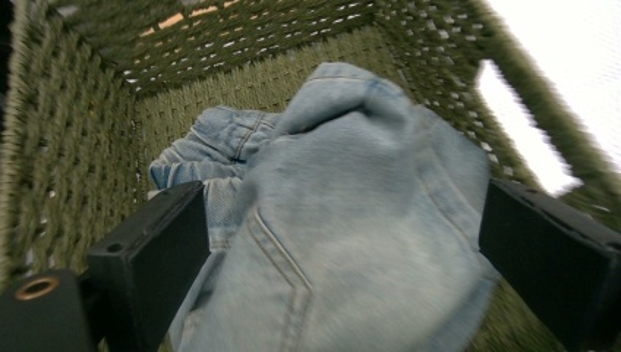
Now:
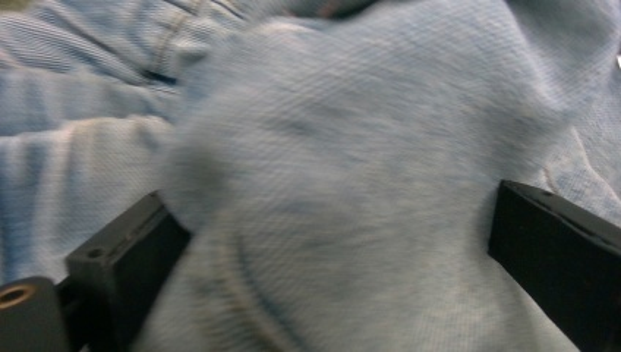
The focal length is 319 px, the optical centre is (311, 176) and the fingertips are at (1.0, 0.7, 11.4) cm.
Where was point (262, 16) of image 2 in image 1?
[277, 135]
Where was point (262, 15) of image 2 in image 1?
[277, 134]
